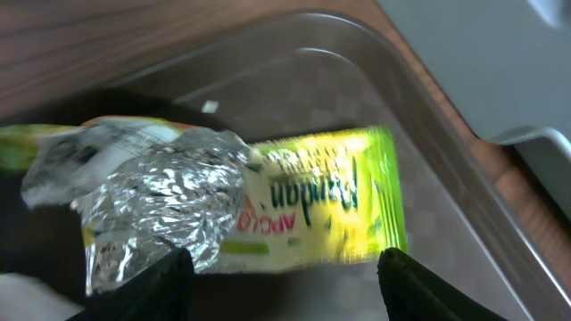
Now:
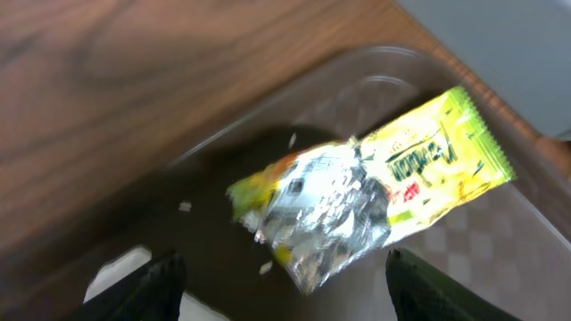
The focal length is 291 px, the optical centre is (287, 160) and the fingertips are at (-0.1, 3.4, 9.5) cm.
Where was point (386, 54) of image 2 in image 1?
[332, 22]
